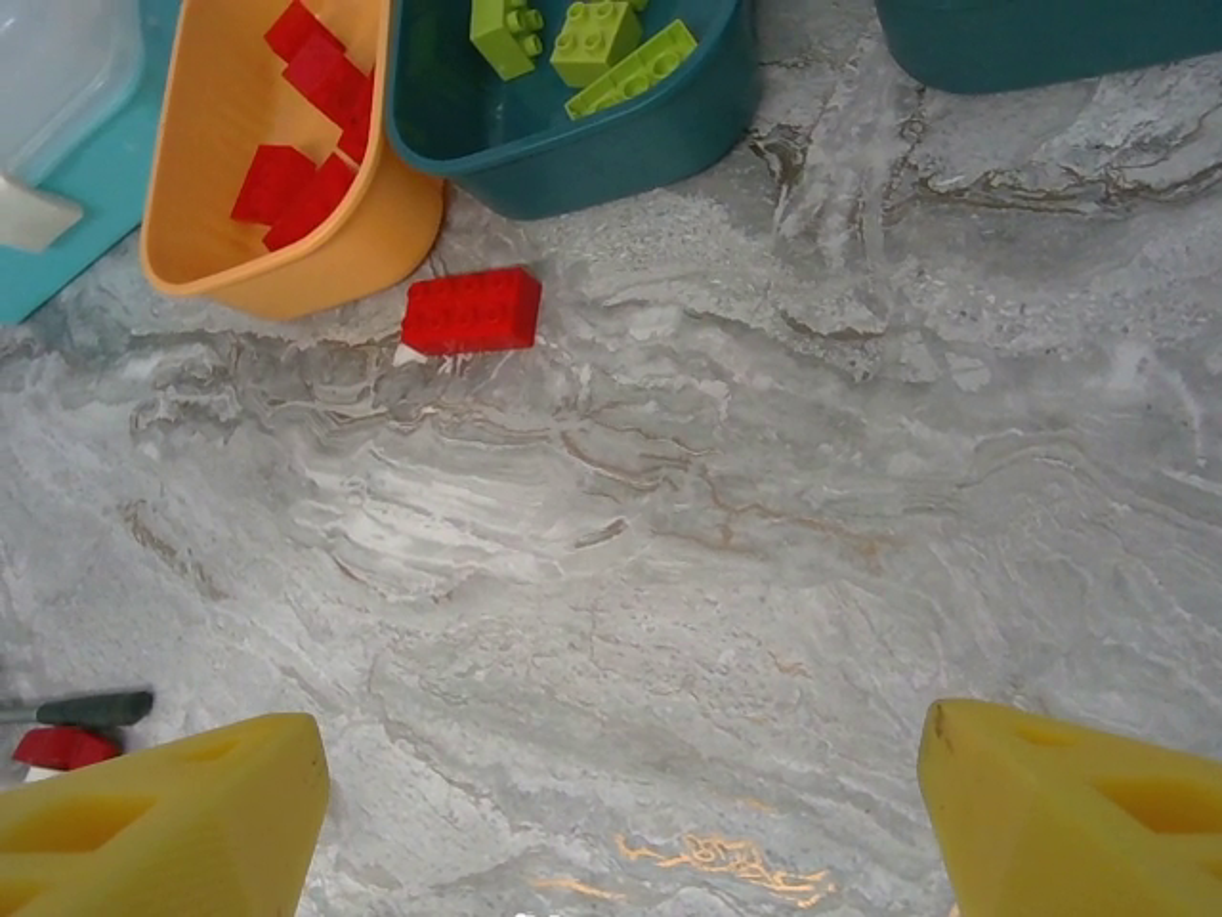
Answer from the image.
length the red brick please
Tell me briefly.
Roughly 2.6 inches at its longest.
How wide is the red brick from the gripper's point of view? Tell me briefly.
1.4 inches
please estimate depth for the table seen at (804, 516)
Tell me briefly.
Maybe 10.6 inches.
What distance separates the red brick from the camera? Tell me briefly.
13.2 inches.
